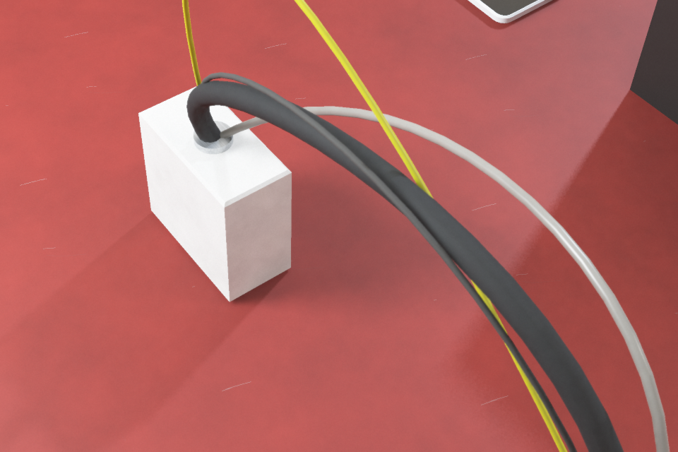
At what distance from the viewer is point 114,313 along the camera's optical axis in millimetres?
763

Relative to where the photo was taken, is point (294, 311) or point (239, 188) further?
point (294, 311)

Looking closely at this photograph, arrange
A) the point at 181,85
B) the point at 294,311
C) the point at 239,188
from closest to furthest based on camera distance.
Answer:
the point at 239,188 < the point at 294,311 < the point at 181,85

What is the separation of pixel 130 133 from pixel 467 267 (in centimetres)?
45.6

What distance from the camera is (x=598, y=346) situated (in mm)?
761

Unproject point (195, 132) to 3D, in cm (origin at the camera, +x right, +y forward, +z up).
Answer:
(-8.9, 71.8, 5.8)

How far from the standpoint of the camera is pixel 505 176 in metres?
0.542

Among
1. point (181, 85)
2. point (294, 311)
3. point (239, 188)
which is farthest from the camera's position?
point (181, 85)

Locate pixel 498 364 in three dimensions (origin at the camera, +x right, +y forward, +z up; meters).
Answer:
(0.103, 0.748, -0.090)

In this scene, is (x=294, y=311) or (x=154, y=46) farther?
(x=154, y=46)

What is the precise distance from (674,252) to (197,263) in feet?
1.101

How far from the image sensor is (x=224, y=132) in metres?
0.724

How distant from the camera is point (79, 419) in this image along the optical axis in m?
0.711

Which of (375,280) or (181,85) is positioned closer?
(375,280)

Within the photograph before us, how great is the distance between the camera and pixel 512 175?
0.858 m

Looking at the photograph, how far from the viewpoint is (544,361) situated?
1.542ft

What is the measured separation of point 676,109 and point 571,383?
48.1 cm

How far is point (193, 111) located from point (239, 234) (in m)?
0.089

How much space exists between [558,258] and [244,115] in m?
0.264

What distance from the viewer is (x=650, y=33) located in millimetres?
878

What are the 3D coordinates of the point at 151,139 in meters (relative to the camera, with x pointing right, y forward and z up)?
(-0.122, 0.750, 0.056)

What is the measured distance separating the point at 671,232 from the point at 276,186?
30.0cm

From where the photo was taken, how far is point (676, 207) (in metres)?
0.843
